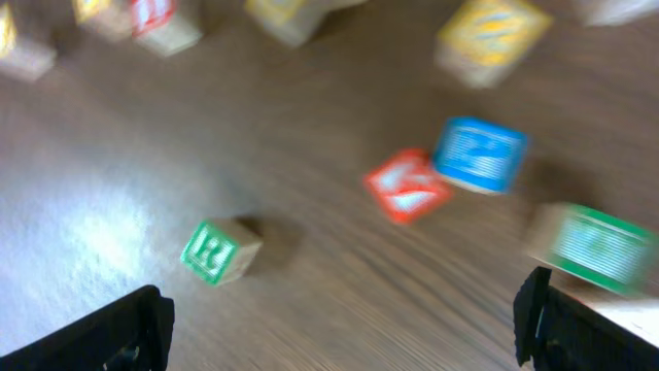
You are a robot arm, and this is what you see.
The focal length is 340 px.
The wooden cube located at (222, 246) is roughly 0.040 m across.
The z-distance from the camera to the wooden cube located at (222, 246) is 0.198 m.
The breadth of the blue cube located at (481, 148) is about 0.034 m.
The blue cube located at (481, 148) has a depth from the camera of 0.165 m.
